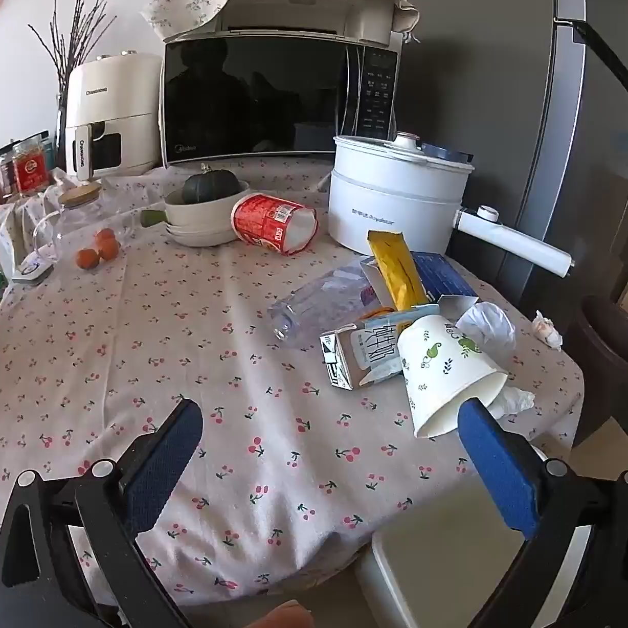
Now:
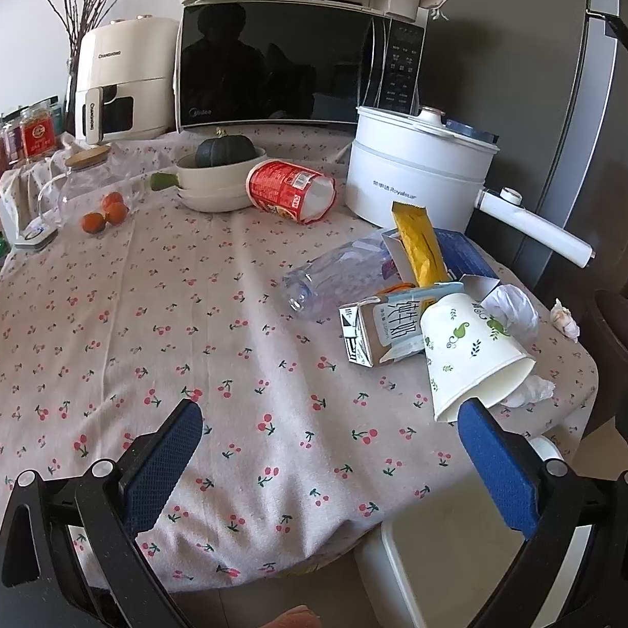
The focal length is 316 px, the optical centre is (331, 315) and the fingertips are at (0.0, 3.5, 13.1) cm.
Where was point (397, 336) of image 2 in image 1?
[376, 360]
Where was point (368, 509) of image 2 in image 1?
[353, 521]
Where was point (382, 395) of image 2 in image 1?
[364, 415]
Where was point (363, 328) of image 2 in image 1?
[342, 354]
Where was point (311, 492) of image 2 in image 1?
[298, 507]
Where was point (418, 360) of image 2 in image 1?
[397, 381]
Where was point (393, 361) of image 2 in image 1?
[373, 383]
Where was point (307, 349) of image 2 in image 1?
[292, 376]
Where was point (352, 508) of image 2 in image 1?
[337, 521]
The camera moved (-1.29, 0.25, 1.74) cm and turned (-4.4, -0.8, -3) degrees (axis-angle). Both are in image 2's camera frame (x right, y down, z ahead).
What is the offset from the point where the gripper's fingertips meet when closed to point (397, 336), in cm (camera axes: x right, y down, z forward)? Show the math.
Same point in image 1: (376, 360)
Lens distortion: small
Corrected for the turn = (376, 360) rotated by (4.4, 0.8, 3) degrees = (378, 338)
Parallax in x = 378 - 397 = -19 px
Pixels from centre = 378 - 331 = 47 px
Depth = (focal length * move right - pixels from centre * move ahead) / parallax = (316 * (-1.29) - 47 * 1.74) / (-19) = (-407.64 - 81.78) / (-19) = -489.42 / (-19) = 25.8 cm
Right of the camera = (x - centre x) * depth / focal length = (397 - 331) * 25.8 / 316 = 5.4 cm
Down from the camera = (y - centre y) * depth / focal length = (336 - 315) * 25.8 / 316 = 1.7 cm
From the fingertips = (right, down, depth) - fingertips = (5.4, 1.7, 25.8) - (0.0, 3.5, 13.1) = (5.4, -1.8, 12.7) cm
If I closed now, would that point be between the fingertips? no
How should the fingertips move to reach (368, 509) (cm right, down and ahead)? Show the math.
Same point in image 1: (353, 521)
Lens distortion: too large to triangulate
Depth ~ 17.1 cm
Right of the camera ~ 2.3 cm
Down from the camera ~ 12.2 cm
From the fingertips = (right, down, depth) - fingertips = (2.3, 12.2, 17.1) - (0.0, 3.5, 13.1) = (2.3, 8.7, 4.0) cm
If I closed now, would that point be between the fingertips? no
